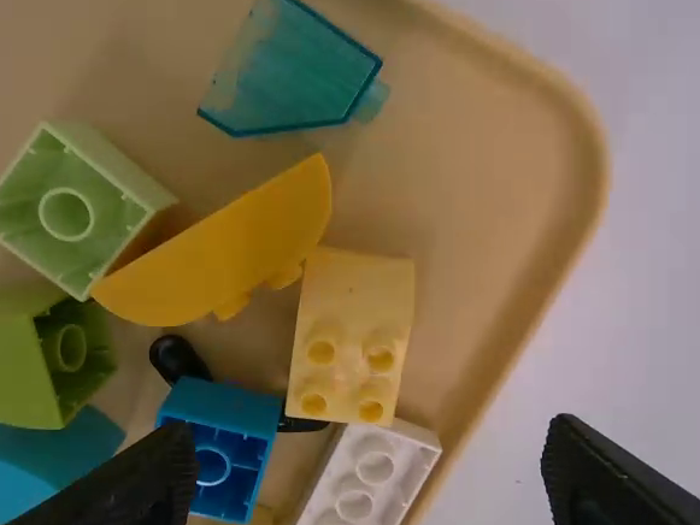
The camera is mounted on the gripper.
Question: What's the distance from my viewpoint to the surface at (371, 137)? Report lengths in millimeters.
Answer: approx. 137 mm

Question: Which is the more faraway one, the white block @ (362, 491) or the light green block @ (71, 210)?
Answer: the white block

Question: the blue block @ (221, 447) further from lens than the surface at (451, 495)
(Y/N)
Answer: N

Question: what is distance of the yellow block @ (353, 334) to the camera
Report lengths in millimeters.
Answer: approx. 134 mm

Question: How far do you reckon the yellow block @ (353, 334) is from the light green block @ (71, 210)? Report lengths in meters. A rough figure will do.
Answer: approx. 0.08 m

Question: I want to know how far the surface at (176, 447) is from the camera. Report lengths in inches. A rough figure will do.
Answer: approx. 3 in

